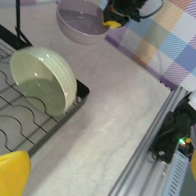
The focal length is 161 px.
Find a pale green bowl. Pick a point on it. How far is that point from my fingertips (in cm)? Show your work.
Where the fingertips would meet: at (110, 159), depth ~ 9.3 cm
Pale green bowl: at (42, 83), depth ~ 41.3 cm
Ahead = object depth - fingertip depth = 41.3 - 9.3 = 32.0 cm
Right of the fingertips ~ -17.3 cm
Down from the fingertips ~ -7.3 cm
Total distance = sqrt(ahead**2 + right**2 + down**2) = sqrt(32.0**2 + (-17.3)**2 + (-7.3)**2) = 37.1 cm
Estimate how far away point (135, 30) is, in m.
0.736
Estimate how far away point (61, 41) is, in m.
0.616
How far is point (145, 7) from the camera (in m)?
0.666
